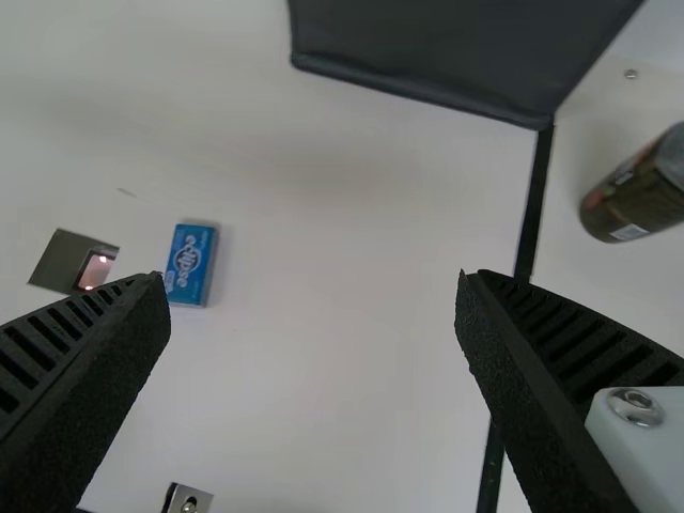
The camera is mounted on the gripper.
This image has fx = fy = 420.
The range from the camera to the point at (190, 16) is 0.50 m.
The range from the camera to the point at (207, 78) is 0.48 m.
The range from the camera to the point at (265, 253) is 0.42 m.
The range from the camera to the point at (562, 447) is 0.06 m.
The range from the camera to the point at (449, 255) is 0.42 m.
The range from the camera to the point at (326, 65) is 0.47 m.
